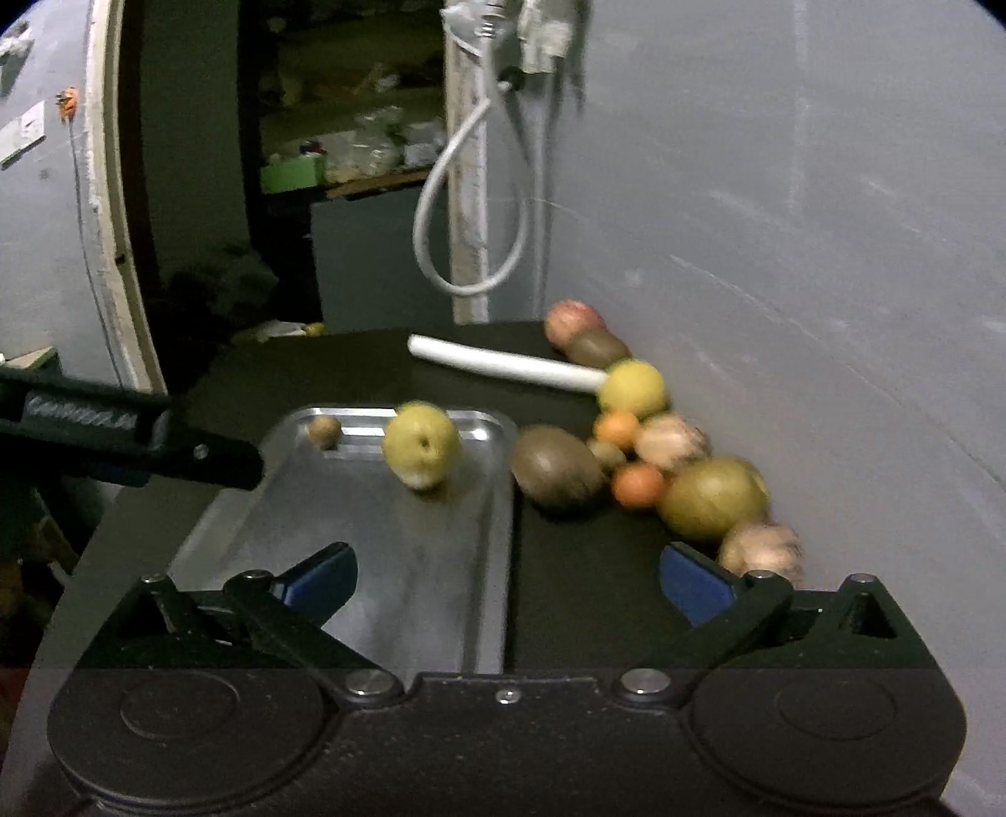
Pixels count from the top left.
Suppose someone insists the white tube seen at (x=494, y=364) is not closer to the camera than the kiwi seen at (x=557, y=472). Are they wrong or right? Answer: Right
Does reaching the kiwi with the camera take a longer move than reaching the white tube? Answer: No
